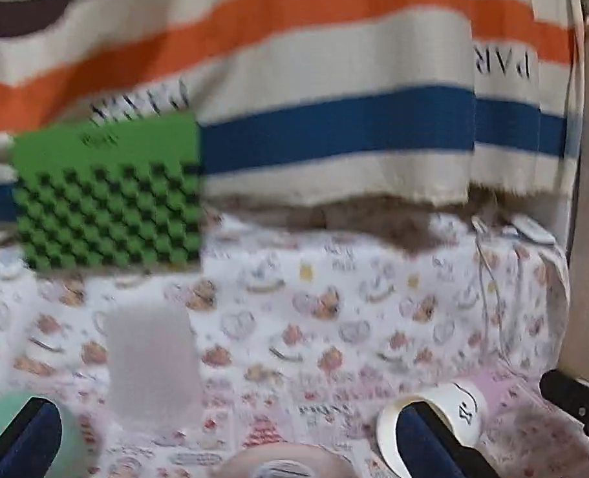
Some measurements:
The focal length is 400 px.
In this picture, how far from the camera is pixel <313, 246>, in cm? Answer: 42.1 cm
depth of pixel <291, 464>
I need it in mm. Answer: 180 mm
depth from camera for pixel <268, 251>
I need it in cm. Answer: 40.1 cm
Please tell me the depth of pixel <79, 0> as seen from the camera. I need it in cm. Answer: 31.3 cm
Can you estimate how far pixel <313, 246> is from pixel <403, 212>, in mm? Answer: 194 mm
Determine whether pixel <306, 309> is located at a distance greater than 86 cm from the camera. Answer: no
